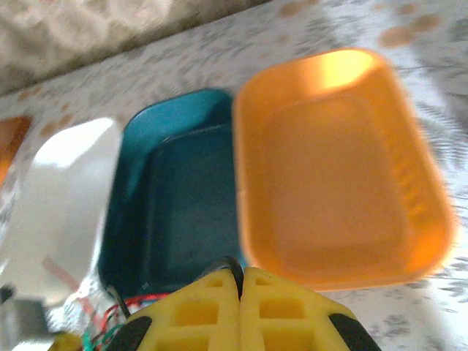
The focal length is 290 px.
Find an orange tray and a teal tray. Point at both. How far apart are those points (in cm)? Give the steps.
Orange tray: pixel (345, 208), depth: about 29.4 cm
Teal tray: pixel (171, 223), depth: about 35.8 cm
Difference across the image: about 19.6 cm
Depth difference = 35.8 - 29.4 = 6.4 cm
Distance = sqrt(difference across the image^2 + depth difference^2) = sqrt(19.6^2 + 6.4^2) = 20.6 cm
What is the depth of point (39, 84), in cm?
64.7
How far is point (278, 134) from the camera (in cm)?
36.1
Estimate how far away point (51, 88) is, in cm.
62.0
